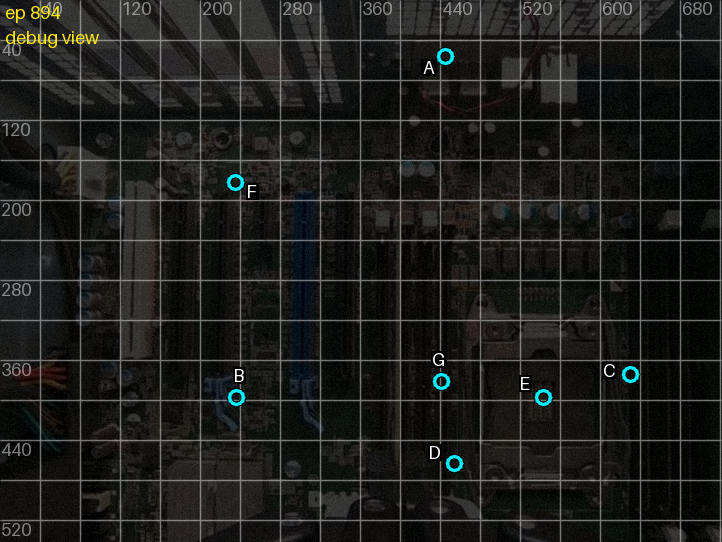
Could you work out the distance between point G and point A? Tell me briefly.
I get 15.4 cm.
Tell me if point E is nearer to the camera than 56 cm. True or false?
true
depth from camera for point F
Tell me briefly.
25.3 cm, roughly.
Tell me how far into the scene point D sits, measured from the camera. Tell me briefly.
Looks like 23.8 cm.
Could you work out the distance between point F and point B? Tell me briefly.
Roughly 10.9 cm.
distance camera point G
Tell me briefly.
Approximately 23.9 cm.
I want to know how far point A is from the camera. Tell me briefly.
22.9 cm from the camera.
